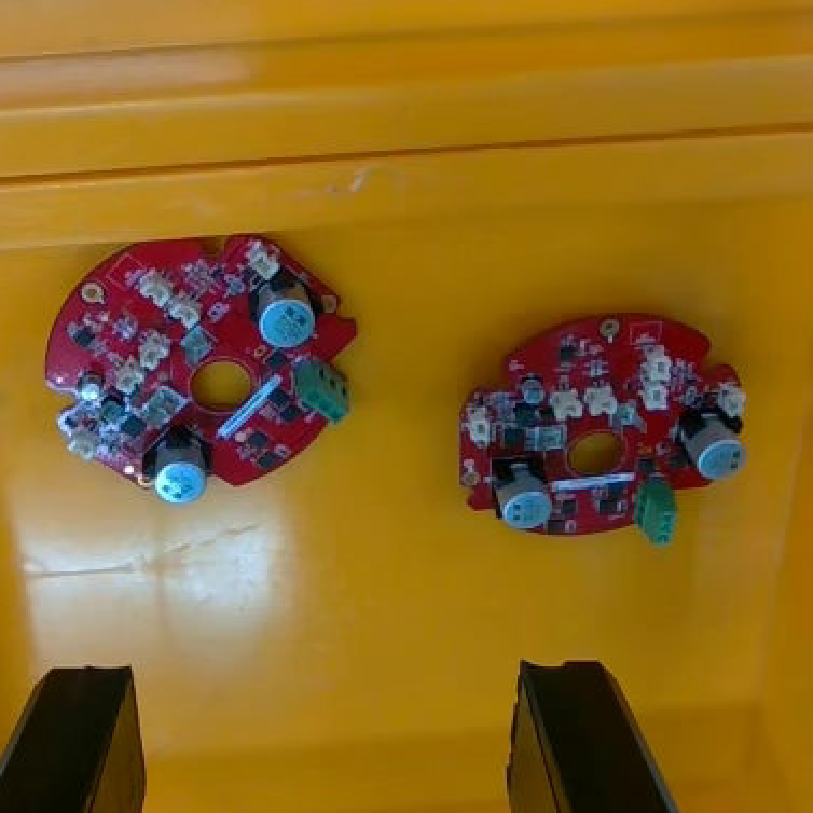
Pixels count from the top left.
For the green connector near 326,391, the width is 19 millimetres.
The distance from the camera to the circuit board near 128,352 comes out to 257 millimetres.
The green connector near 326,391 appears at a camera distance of 259 millimetres.
